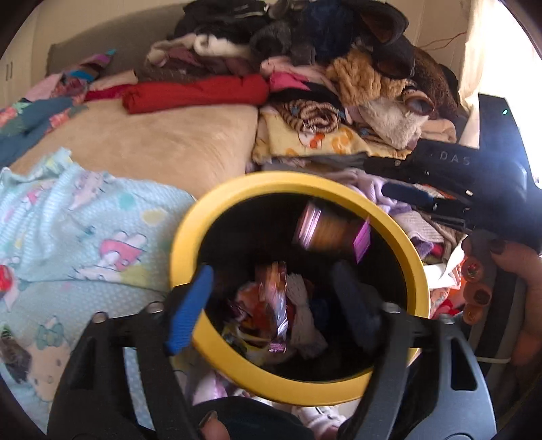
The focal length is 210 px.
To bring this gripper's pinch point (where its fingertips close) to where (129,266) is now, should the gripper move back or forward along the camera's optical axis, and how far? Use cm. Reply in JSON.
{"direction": "forward", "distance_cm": 3.3}

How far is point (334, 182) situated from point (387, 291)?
0.552 ft

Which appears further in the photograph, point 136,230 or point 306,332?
point 306,332

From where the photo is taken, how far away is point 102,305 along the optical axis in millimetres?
129

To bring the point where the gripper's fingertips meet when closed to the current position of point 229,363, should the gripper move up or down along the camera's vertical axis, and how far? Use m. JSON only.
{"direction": "down", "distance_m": 0.058}

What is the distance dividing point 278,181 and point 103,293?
0.245 meters

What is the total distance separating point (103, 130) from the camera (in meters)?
0.415

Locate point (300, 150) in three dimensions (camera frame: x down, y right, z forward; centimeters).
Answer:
(-23.0, 10.4, 70.7)

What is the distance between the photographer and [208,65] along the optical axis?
2.043ft

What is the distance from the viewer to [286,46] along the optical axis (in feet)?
1.832

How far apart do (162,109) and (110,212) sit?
0.500 metres

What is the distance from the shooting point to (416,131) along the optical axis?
562 millimetres

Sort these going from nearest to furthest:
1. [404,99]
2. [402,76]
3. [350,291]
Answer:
[350,291], [402,76], [404,99]

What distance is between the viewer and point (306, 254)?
0.352m

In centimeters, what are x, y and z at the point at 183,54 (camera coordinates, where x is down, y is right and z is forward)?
(-60.4, -32.8, 55.8)

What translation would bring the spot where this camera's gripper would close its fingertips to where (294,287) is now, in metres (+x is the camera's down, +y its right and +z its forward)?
(0.094, 0.042, 0.224)

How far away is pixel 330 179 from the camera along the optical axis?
672 millimetres

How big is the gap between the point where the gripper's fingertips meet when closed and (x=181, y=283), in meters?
0.069

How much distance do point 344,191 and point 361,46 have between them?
65.2 centimetres

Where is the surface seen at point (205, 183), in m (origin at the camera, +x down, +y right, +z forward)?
(-0.052, -0.107, 0.330)

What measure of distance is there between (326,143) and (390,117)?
0.261 m

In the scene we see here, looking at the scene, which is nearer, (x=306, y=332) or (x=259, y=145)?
(x=306, y=332)

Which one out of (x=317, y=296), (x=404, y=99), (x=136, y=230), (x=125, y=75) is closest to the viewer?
(x=136, y=230)

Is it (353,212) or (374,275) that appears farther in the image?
(353,212)

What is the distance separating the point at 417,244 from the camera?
394mm

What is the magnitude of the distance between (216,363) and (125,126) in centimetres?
60.8

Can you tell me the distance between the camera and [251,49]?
588 millimetres
